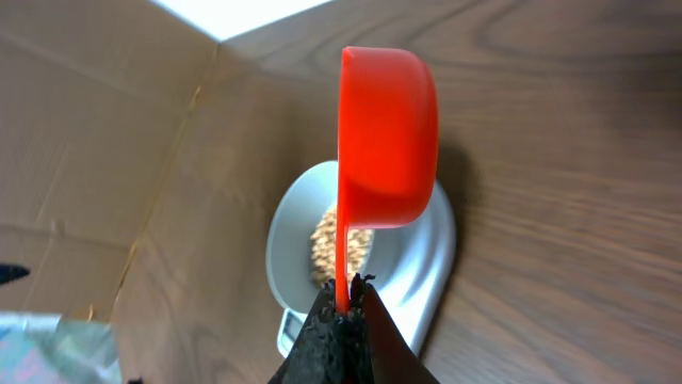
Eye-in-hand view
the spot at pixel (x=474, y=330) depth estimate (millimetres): 242
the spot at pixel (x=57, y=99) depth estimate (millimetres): 774
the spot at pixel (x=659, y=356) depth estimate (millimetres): 175
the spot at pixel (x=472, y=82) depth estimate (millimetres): 307
